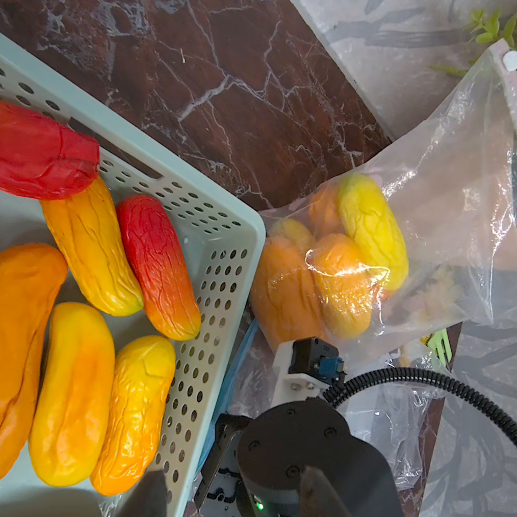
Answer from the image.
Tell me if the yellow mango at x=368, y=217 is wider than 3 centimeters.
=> yes
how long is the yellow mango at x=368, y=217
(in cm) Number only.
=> 11.3
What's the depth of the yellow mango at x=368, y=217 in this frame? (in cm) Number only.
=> 32.1
